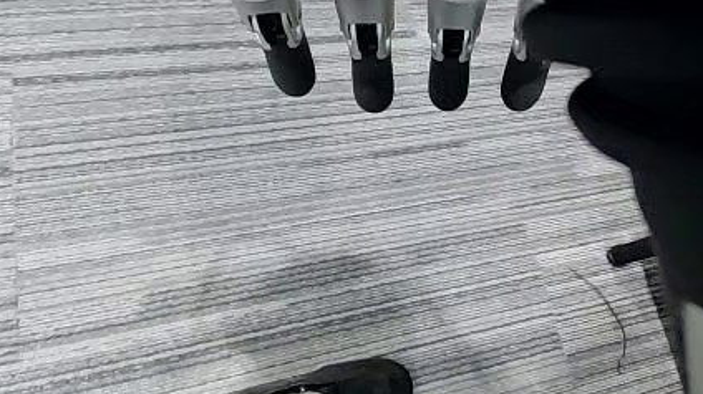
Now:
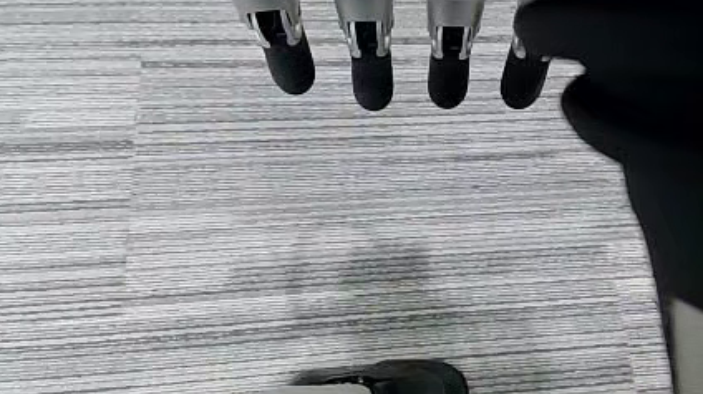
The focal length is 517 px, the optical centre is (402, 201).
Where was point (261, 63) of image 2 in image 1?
[154, 72]
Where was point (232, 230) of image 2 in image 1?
[141, 254]
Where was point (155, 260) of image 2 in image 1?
[52, 297]
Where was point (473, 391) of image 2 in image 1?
[417, 381]
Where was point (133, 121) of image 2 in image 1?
[9, 146]
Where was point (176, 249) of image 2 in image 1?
[78, 281]
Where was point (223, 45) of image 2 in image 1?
[107, 55]
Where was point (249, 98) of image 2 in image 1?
[144, 110]
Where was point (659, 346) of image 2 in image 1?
[580, 313]
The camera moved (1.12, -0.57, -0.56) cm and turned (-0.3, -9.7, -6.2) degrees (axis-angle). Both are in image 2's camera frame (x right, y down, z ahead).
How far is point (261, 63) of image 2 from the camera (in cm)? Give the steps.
Match in image 1: (154, 72)
Lens distortion: small
Without the rotation = (154, 72) rotated by (0.3, 9.7, 6.2) degrees = (268, 57)
Disparity in x = 268 − 261 = 7 px, too small to triangulate
Estimated depth ≈ 60.9 cm
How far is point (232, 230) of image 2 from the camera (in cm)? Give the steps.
Match in image 1: (141, 254)
Lens distortion: small
Without the rotation = (141, 254) rotated by (0.3, 9.7, 6.2) degrees = (239, 226)
Disparity in x = 239 − 232 = 7 px, too small to triangulate
Estimated depth ≈ 55.8 cm
